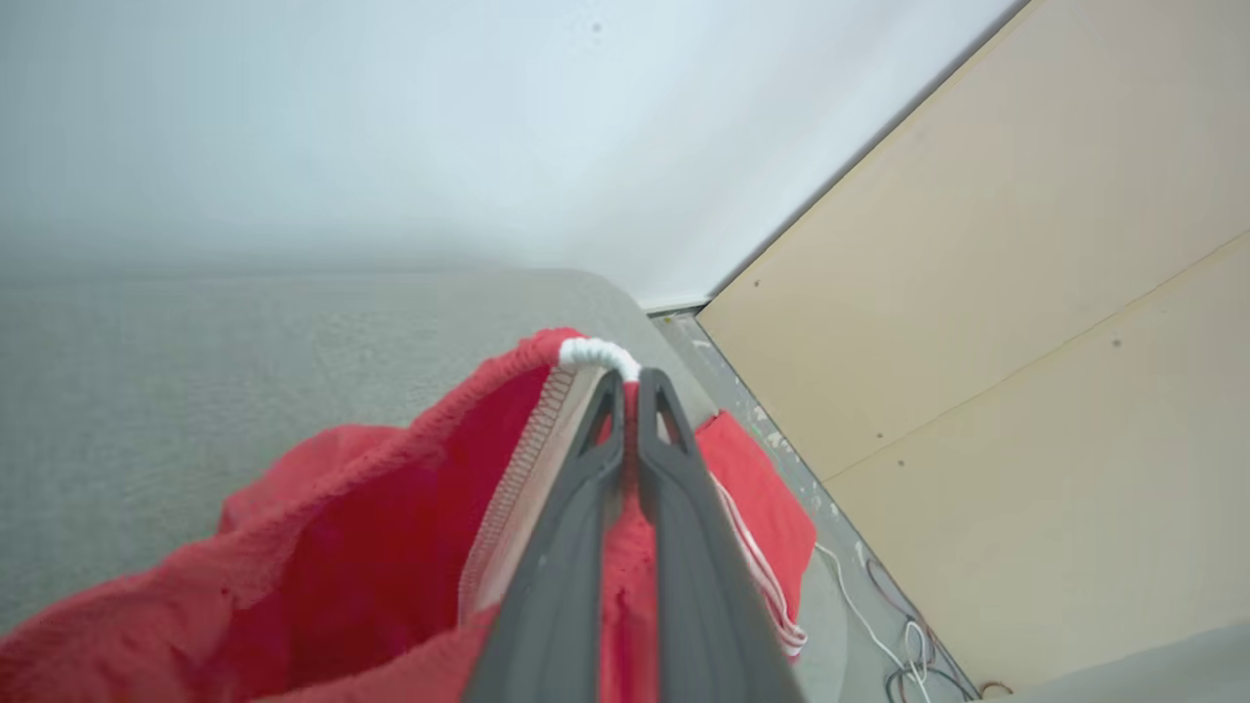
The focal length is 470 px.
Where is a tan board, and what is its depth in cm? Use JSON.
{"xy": [1052, 188], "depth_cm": 70.3}
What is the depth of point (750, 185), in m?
0.858
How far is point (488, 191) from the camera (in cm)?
51.8
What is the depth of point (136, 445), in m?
0.204
